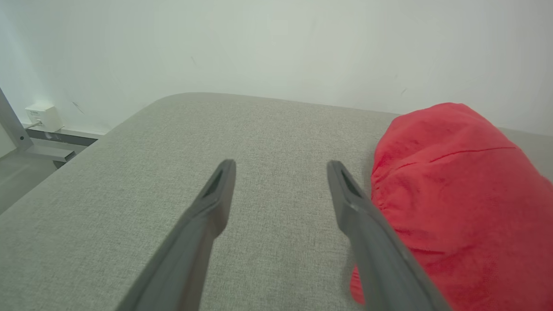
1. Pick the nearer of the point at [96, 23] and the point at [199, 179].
point at [199, 179]
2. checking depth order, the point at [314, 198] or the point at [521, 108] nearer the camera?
point at [314, 198]
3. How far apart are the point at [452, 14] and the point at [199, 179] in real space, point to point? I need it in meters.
0.644
